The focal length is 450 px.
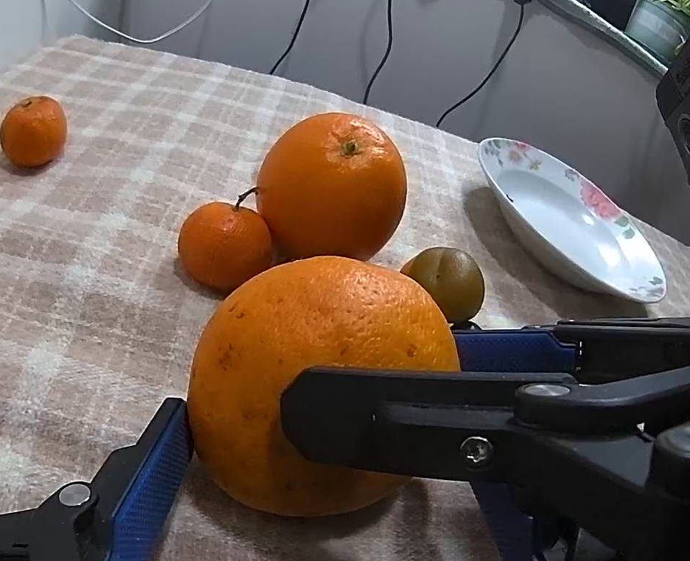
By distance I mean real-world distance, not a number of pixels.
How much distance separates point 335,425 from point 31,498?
0.307 feet

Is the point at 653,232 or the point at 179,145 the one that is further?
the point at 653,232

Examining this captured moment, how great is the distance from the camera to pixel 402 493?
13.7 centimetres

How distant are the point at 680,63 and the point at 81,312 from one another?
0.219 m

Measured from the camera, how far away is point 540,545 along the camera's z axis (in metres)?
0.064

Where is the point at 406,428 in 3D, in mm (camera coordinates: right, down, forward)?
(10, 23, 67)

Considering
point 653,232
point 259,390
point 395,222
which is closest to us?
point 259,390

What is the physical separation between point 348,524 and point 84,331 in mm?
110

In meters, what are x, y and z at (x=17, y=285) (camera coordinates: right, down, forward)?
(-0.124, 0.002, 0.137)

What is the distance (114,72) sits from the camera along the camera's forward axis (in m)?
0.282

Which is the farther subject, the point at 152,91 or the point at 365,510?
the point at 152,91

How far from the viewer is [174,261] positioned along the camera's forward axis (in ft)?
0.577

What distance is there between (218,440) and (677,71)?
170 millimetres

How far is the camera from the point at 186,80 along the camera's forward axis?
0.994ft

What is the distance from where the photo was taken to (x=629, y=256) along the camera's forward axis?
0.317 metres

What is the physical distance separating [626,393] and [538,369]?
3.22 inches

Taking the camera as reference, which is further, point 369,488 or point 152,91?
point 152,91

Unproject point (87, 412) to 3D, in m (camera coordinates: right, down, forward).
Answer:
(-0.080, 0.041, 0.119)

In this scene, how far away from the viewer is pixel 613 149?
23.74 inches

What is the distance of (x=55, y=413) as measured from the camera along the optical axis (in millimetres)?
113

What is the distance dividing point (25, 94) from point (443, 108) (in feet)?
1.628

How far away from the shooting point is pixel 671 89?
4.31 inches

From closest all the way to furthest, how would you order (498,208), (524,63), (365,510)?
(365,510), (498,208), (524,63)
